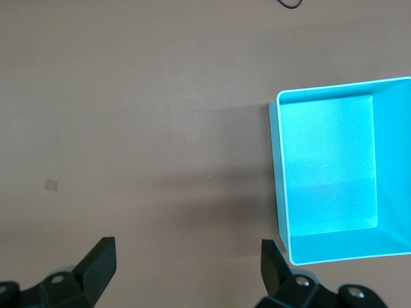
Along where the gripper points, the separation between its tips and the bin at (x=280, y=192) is 0.321 meters.
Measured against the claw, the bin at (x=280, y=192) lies right.
